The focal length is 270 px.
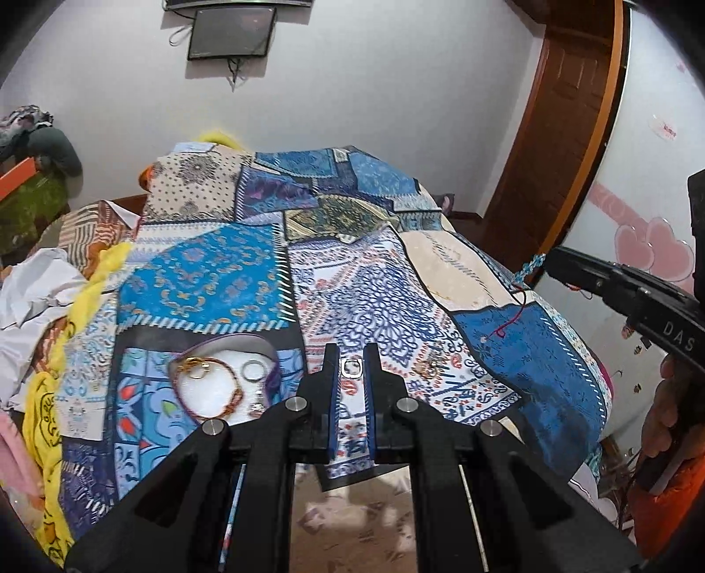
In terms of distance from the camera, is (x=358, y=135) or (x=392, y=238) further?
(x=358, y=135)

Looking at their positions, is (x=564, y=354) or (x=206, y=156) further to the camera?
(x=206, y=156)

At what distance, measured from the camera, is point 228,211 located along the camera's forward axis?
531 mm

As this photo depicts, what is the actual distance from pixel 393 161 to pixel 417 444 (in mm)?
1809

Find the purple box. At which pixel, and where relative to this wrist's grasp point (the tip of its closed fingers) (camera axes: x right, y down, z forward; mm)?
(271, 378), offset (-67, 43, 75)

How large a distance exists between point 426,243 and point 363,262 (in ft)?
0.540

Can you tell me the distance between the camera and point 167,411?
17.6 cm

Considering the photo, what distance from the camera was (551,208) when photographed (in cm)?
144.5

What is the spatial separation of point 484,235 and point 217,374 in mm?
2375

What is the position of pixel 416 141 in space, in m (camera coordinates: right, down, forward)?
(0.419, -0.948, 1.584)

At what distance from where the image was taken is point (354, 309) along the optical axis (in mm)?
265

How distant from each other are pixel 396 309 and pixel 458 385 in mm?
98

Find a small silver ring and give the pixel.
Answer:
(351, 366)

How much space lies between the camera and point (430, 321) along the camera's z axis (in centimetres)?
27.2

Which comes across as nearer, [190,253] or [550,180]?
[190,253]

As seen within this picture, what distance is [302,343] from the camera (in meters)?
0.270

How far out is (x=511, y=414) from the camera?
0.559 ft

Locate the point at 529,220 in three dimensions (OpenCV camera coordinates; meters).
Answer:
(1.300, -0.474, 1.655)

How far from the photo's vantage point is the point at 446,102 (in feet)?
4.676
